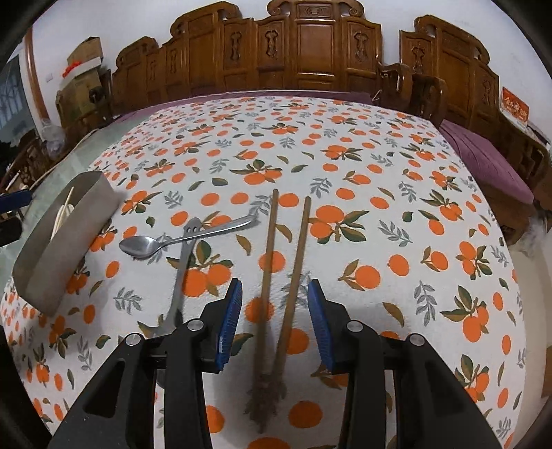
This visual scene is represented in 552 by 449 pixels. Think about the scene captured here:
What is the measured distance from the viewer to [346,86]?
0.871 m

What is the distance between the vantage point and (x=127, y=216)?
0.226 metres

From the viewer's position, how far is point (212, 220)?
0.681ft

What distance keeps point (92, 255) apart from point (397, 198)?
37.1cm

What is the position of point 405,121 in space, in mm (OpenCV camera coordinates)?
(307, -262, 379)

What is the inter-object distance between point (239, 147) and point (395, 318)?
0.295m

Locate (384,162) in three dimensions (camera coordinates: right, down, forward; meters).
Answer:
(0.154, -0.098, 0.258)

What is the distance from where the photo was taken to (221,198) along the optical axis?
22.8 cm

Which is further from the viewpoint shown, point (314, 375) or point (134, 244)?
point (134, 244)

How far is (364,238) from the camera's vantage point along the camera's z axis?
0.591 ft

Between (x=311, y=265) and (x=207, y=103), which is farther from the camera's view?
(x=207, y=103)

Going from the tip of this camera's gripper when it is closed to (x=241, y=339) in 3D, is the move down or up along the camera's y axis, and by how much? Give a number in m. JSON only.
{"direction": "down", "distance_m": 0.037}

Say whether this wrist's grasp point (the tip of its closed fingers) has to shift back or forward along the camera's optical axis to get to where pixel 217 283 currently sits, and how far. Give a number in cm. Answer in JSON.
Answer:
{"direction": "forward", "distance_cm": 3.3}

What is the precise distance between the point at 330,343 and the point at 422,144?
40.2 cm

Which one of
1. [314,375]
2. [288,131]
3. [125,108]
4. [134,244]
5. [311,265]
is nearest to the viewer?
[314,375]

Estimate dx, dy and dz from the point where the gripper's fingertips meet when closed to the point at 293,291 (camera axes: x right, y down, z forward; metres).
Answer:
(0.012, 0.007, 0.025)

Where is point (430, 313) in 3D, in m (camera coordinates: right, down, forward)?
(0.125, 0.064, 0.128)

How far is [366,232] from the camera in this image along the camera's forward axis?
7.26 inches

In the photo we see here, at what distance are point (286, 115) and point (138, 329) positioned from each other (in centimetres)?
42.5

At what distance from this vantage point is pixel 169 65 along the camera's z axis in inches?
39.38

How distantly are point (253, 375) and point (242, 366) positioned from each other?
0.40 inches

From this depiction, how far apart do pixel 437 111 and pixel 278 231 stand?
2.123 ft

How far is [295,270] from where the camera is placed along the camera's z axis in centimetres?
16.6

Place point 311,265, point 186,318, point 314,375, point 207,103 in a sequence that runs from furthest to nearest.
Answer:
point 207,103 > point 311,265 > point 186,318 > point 314,375

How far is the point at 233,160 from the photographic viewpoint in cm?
27.9

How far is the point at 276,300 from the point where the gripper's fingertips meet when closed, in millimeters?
25

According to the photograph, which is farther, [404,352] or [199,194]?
[199,194]
